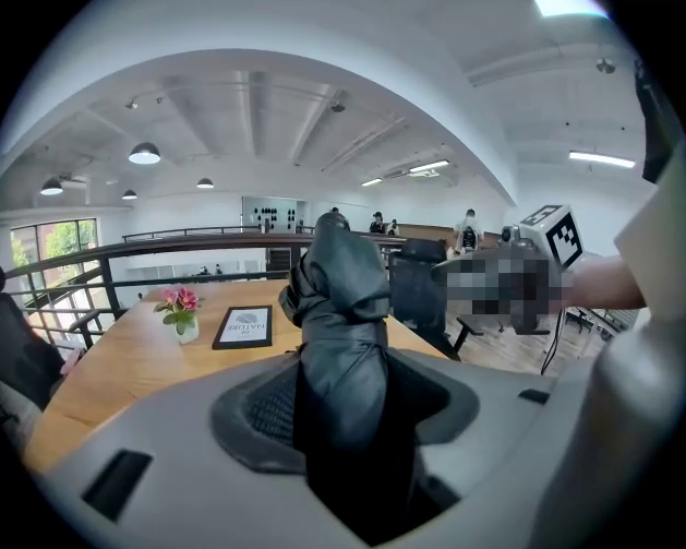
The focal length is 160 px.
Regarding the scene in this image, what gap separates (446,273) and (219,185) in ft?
22.652

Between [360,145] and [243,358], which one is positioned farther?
[360,145]

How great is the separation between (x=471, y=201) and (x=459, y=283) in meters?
5.327

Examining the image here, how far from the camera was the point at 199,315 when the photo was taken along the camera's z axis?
43.6cm

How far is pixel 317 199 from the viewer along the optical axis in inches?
241.25

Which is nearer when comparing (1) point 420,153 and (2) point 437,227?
(1) point 420,153

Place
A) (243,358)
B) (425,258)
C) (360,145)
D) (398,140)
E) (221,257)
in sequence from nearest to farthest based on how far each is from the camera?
1. (243,358)
2. (425,258)
3. (398,140)
4. (360,145)
5. (221,257)

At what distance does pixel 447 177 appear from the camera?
3.771 m

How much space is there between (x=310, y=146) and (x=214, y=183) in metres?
3.557

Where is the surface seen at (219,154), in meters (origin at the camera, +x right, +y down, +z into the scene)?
(-4.132, -4.017, 3.958)

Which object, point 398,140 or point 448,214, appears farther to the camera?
point 448,214

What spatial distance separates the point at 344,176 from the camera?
627.5 cm

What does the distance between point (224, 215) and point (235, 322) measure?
21.404 ft

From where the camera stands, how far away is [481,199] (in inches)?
133.35

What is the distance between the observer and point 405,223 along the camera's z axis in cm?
564.6

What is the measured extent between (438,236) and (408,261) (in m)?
4.457

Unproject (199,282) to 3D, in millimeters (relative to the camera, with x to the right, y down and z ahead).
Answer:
(-802, 46, 742)

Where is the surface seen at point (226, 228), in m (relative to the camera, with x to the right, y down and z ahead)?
(-4.184, -1.634, 5.042)

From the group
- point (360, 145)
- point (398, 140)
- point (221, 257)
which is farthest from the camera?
point (221, 257)

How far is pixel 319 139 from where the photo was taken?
3731 millimetres

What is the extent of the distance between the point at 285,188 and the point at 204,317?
250.72 inches

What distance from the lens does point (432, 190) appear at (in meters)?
4.619

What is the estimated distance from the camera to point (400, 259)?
122.5 centimetres
